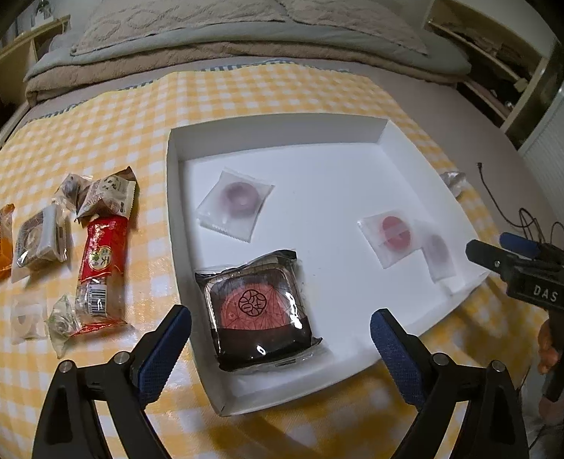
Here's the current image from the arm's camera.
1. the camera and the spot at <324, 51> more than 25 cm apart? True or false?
true
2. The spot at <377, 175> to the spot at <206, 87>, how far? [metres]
It comes to 0.336 m.
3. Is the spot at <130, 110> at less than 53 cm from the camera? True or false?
true
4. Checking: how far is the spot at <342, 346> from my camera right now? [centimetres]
Roughly 17.8 cm from the viewpoint.
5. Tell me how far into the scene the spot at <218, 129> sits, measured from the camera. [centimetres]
I'd say 24.7 cm.
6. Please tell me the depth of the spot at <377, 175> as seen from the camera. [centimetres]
Maybe 30.1 cm.
